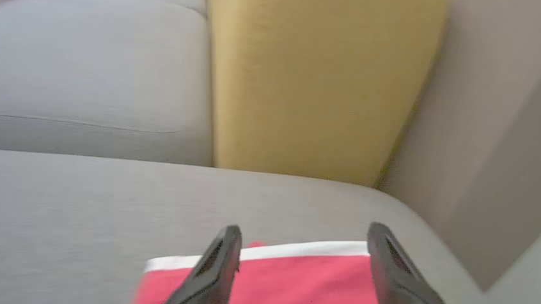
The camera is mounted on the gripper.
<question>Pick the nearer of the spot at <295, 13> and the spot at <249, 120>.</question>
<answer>The spot at <295, 13>.</answer>
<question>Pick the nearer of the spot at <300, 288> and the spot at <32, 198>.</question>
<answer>The spot at <300, 288>.</answer>
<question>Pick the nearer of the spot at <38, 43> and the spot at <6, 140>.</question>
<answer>The spot at <6, 140>.</answer>
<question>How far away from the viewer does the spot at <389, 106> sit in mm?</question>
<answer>~497mm.</answer>
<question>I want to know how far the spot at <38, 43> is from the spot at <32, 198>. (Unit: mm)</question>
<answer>~497mm.</answer>
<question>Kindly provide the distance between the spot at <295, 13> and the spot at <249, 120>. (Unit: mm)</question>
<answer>~165mm.</answer>
